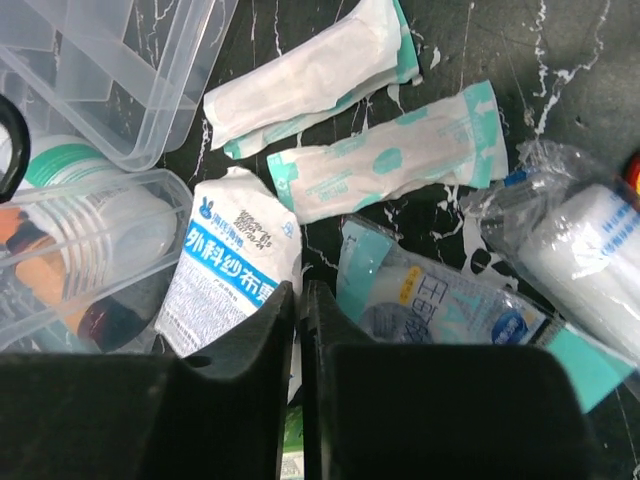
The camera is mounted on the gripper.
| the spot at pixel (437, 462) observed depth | 28 mm. |
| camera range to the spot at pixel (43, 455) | 28 mm. |
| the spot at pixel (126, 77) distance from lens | 165 mm. |
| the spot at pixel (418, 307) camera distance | 139 mm. |
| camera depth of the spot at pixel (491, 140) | 122 mm. |
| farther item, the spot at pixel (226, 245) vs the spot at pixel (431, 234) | The spot at pixel (226, 245). |
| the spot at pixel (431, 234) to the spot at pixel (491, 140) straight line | 39 mm. |
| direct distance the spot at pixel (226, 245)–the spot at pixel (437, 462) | 149 mm. |
